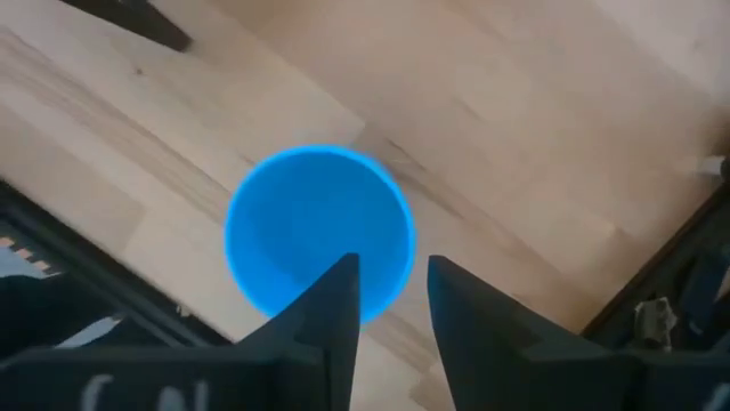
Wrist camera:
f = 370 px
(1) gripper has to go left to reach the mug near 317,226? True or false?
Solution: true
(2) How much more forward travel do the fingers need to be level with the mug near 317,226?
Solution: about 108 mm
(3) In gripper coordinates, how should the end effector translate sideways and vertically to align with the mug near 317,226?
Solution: left 41 mm; down 34 mm
